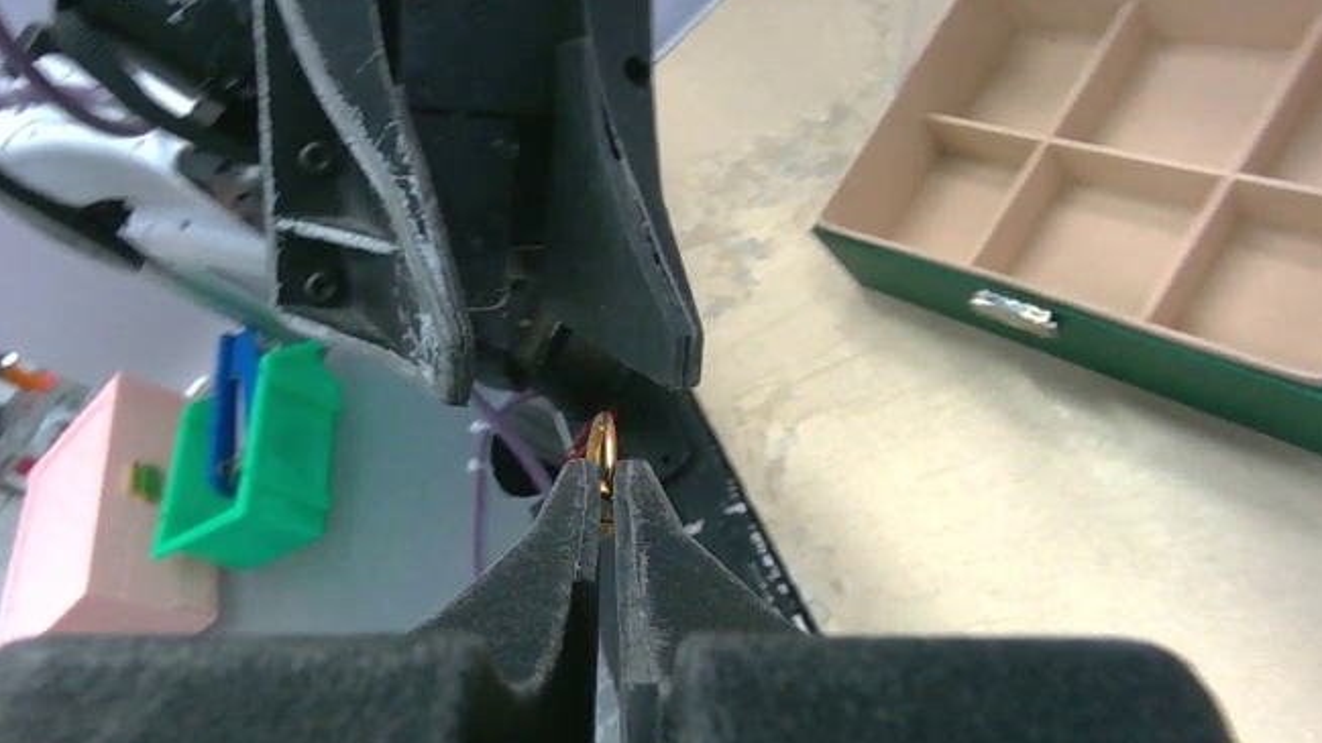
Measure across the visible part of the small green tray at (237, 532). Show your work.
Physical size ≈ 17.0 cm
Edge pixels: (237, 567), (261, 359)
Apparent size = √((261 - 237)² + (567 - 359)²) = 209 px
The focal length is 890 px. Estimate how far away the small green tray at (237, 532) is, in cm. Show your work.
Depth = focal length × physical size / apparent size = 890 × 17.0 / 209 = 72.4 cm
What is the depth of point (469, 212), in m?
0.226
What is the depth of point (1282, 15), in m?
0.367
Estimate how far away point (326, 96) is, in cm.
17.7
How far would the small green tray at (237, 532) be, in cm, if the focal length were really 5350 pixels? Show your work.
Depth = focal length × physical size / apparent size = 5350 × 17.0 / 209 = 435.2 cm
